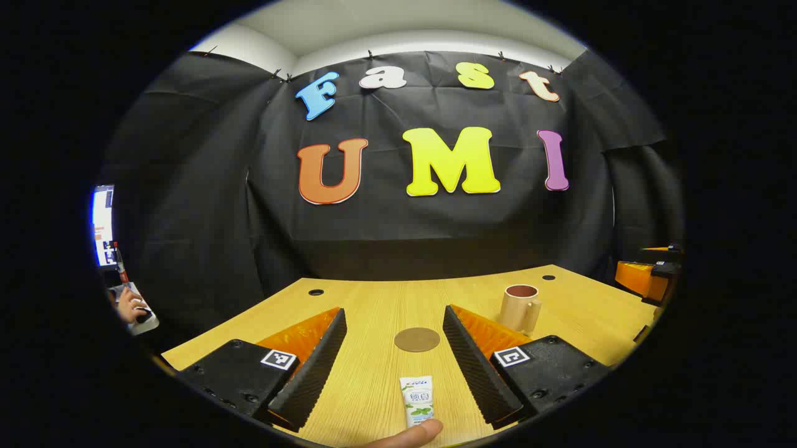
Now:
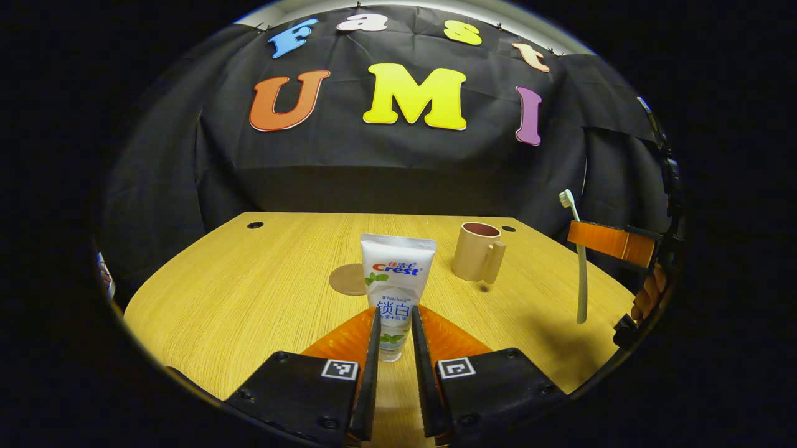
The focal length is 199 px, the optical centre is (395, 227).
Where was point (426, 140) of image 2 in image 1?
[466, 208]
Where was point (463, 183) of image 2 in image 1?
[504, 242]
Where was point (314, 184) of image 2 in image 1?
[368, 254]
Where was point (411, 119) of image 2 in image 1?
[450, 189]
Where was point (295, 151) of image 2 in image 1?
[349, 224]
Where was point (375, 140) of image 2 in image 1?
[421, 213]
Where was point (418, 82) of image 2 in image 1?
[450, 147]
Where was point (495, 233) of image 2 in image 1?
[534, 292]
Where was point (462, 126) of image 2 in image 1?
[496, 187]
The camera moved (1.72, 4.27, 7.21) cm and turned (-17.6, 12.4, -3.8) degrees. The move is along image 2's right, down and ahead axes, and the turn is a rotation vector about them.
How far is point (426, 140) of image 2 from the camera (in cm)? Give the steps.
Match in image 1: (466, 208)
Lens distortion: too large to triangulate
Depth ≈ 57.6 cm
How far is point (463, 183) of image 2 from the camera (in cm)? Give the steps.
Match in image 1: (504, 242)
Lens distortion: too large to triangulate
Depth ≈ 64.5 cm
